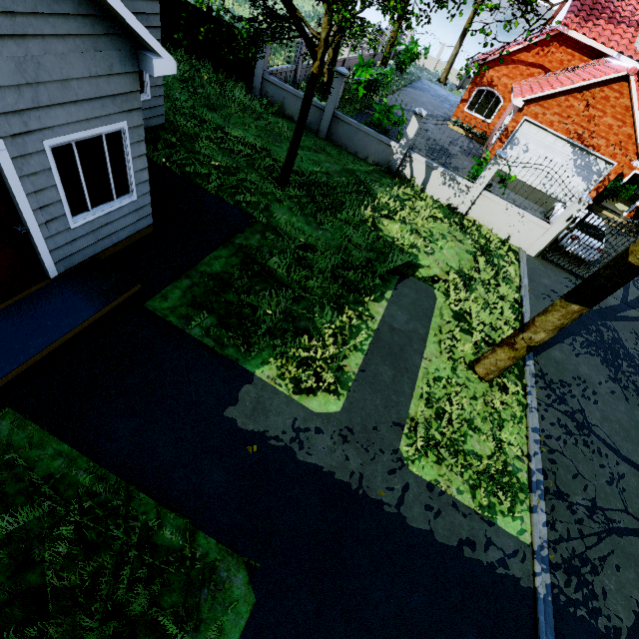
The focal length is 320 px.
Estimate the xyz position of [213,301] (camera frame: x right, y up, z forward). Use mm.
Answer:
(-2124, 369, 6383)

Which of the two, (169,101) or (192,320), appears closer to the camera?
(192,320)

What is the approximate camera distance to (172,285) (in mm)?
6297

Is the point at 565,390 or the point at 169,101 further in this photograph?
the point at 169,101

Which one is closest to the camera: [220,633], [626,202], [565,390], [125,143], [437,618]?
[220,633]

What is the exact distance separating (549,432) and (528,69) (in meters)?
22.8

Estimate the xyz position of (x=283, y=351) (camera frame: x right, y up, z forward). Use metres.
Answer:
(-0.71, -0.63, 6.20)

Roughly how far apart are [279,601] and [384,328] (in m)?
5.28

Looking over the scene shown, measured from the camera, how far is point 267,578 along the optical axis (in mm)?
4074

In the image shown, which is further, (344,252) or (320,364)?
(344,252)

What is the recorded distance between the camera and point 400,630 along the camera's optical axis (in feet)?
13.7

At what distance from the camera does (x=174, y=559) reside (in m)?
3.88

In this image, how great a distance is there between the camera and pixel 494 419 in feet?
22.9

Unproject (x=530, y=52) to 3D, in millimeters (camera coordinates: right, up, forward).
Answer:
(12527, 15844, 18953)

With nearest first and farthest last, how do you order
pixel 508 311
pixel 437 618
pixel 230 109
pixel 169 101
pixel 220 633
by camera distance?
pixel 220 633
pixel 437 618
pixel 508 311
pixel 169 101
pixel 230 109

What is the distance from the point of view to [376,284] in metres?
8.57

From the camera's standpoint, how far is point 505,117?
19.2 meters

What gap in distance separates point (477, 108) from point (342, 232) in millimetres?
19768

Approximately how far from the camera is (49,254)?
5.05m

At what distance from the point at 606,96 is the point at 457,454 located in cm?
1877

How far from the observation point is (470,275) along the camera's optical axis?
1044cm

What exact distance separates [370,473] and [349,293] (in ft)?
13.4

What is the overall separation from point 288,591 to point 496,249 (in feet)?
40.1
